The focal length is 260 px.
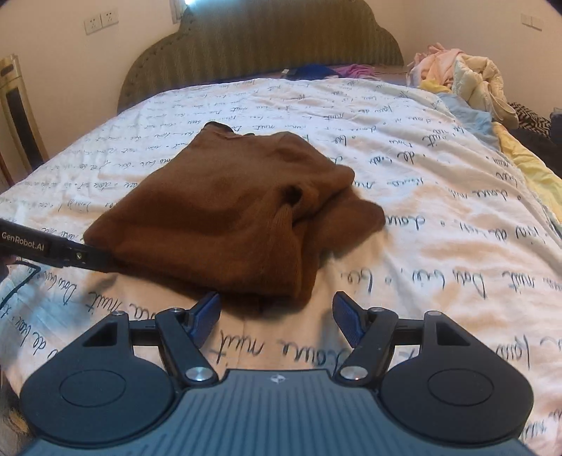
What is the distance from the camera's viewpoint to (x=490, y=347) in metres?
0.122

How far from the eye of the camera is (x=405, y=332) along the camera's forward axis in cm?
8.0

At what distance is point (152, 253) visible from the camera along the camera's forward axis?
7.20 inches

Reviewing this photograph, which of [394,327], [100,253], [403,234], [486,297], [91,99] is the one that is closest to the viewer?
[394,327]

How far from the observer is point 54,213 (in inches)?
12.07

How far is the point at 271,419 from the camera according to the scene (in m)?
0.043

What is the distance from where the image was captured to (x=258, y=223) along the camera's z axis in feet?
0.570

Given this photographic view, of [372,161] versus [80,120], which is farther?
[80,120]

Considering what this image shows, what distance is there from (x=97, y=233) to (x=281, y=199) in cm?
16.7

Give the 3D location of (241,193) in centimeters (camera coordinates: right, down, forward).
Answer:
(-2.9, -3.4, 21.1)

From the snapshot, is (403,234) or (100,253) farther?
(403,234)

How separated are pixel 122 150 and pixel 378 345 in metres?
0.566

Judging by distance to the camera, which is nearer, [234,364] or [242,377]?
[242,377]

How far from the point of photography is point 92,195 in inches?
13.23

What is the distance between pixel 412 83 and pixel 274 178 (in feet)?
2.942

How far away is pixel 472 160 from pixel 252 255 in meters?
0.321

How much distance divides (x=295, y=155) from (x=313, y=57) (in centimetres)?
150.0

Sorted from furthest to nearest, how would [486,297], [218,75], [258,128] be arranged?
[218,75] > [258,128] > [486,297]

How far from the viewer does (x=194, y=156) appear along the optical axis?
0.308 metres

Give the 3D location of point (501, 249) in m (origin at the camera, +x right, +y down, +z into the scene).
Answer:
(0.205, 0.013, 0.174)

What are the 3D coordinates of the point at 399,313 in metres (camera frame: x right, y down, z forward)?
(0.081, 0.052, 0.157)

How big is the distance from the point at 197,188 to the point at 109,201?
176 millimetres

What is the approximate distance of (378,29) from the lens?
1.435 meters
